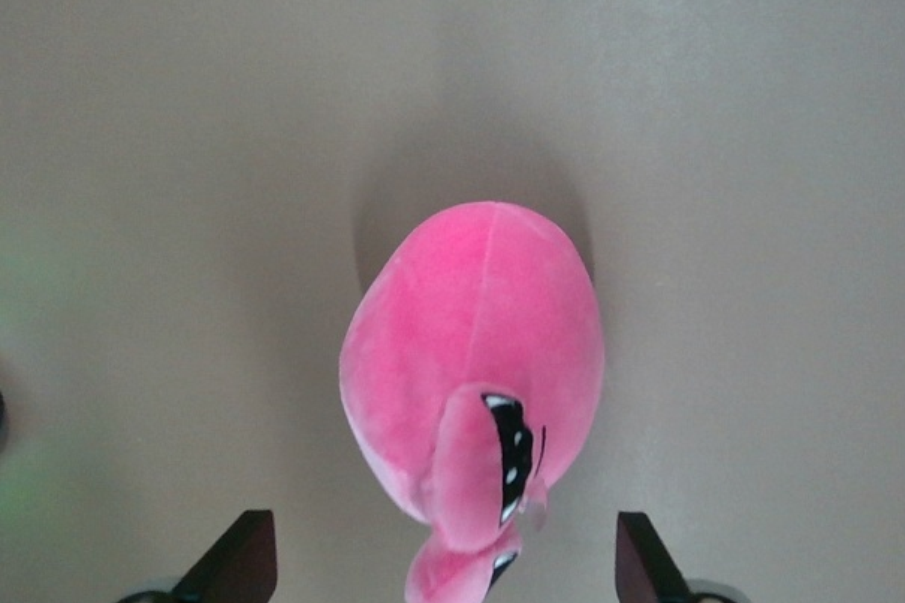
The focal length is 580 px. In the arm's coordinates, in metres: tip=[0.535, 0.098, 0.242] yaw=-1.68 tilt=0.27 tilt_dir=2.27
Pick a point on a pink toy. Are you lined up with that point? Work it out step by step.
Pink toy: at (471, 398)
Spot straight below the gripper: (481, 460)
Offset right in the image ~ -0.006 m
Offset up in the image ~ 0.018 m
Image right, in the arm's axes = (cos(yaw), sin(yaw)) = (cos(-1.68), sin(-1.68)) = (-0.109, -0.994)
Image up, in the arm's axes = (-sin(yaw), cos(yaw)) = (0.994, -0.109)
Move = offset right * image right + offset up * image up = -0.006 * (-0.109, -0.994) + 0.018 * (0.994, -0.109) = (0.019, 0.004) m
Target = tip + move = (0.535, 0.098) + (0.019, 0.004) = (0.554, 0.102) m
Distance to move = sqrt(0.019**2 + 0.004**2) = 0.019 m
Lined up (within 0.02 m)? 0.019 < 0.02, so yes
